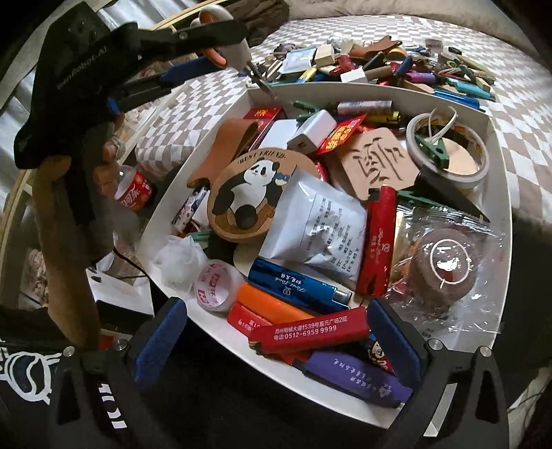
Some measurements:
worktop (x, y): no worktop visible
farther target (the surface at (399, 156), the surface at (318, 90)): the surface at (318, 90)
